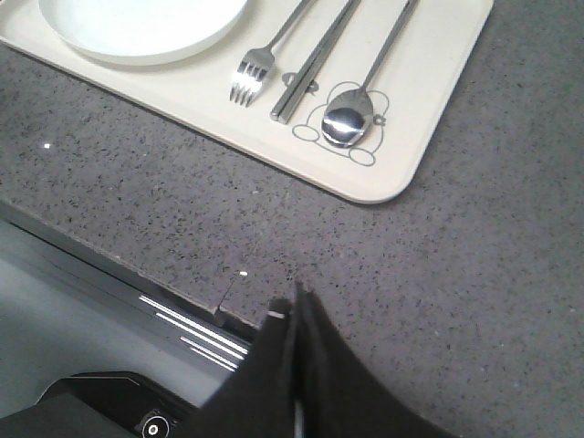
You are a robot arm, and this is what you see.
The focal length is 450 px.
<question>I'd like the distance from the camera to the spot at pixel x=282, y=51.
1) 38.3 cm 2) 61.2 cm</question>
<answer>1</answer>
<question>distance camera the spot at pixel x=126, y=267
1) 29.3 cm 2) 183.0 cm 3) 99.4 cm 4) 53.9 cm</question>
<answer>1</answer>
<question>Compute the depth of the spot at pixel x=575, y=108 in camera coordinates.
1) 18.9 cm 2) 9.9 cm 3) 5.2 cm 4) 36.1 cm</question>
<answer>4</answer>
